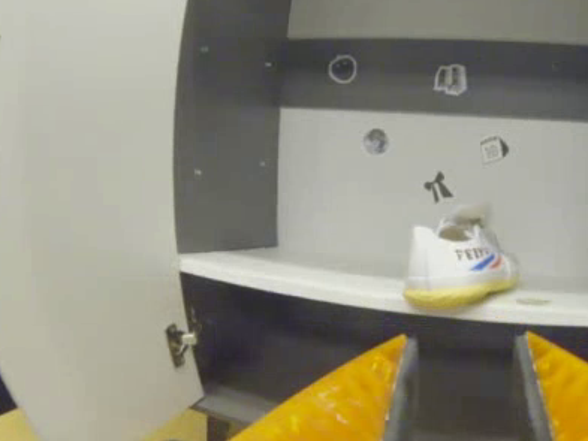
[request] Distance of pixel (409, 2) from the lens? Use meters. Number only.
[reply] 0.638
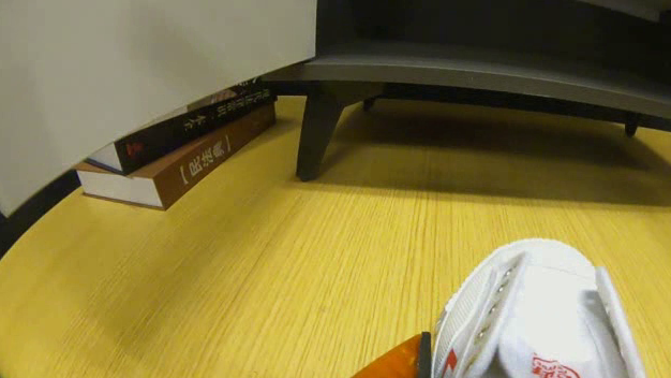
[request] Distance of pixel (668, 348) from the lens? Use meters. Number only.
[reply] 0.103
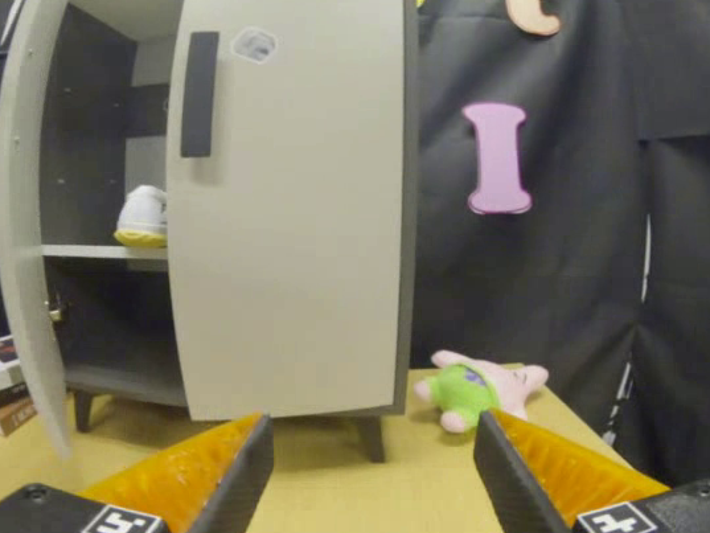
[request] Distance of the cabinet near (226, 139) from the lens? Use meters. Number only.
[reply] 0.404
